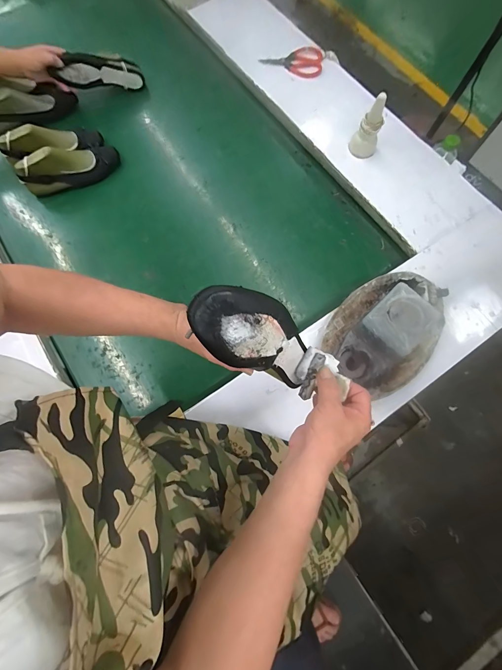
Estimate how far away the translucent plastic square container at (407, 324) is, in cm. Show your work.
Endpoints: (382, 298), (435, 341)
Actual size ≈ 12.4 cm
Size in the image = √((435 - 382)² + (341 - 298)²) = 68 px
Focal length ≈ 300 px
Distance = focal length · actual size / size in the image = 300 · 12.4 / 68 = 54.7 cm
